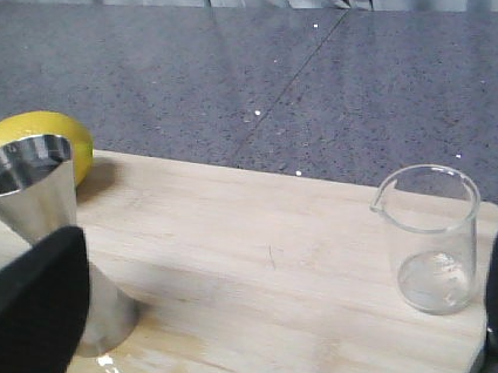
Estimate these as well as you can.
To extend this photo's scene beyond the gripper, continuing away from the jigger at (24, 180), should I add canvas on the right or left edge?
Answer: right
Is `depth(the lemon at (31, 123)) - depth(the jigger at (24, 180))` negative or positive?
Answer: positive
If a second camera were placed far out along the first camera's view direction, facing back at it, which object would it see as more distant, the lemon at (31, 123) or the jigger at (24, 180)?
Answer: the jigger
Would the lemon at (31, 123) survive a crop that discards everything to the left of the gripper?
Answer: no
